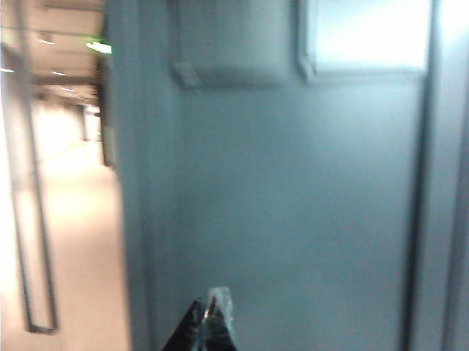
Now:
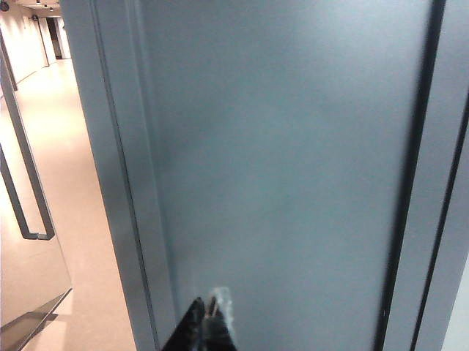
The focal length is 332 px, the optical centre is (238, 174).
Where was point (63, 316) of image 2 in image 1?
out of view
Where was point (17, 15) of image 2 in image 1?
[51, 104]
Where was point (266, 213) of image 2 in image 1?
out of view
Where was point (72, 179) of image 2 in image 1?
[82, 262]
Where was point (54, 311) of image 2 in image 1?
out of view
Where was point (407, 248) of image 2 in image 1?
out of view
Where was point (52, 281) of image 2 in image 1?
out of view
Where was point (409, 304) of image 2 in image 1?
out of view
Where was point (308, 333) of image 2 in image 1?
out of view
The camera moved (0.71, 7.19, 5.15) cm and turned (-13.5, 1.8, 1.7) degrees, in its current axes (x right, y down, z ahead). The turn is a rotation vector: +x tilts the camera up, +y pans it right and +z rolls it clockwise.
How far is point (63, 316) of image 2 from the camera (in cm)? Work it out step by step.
Match in image 1: out of view, so can't triangulate
Depth: about 154.4 cm
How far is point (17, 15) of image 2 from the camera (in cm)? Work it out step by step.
Match in image 1: (51, 104)
Lens distortion: small
Without the rotation = (51, 104) rotated by (13.5, -1.8, -1.7) degrees = (17, 21)
Shift in y = 21 - 15 = 6 px, too small to triangulate
Depth: about 464.4 cm
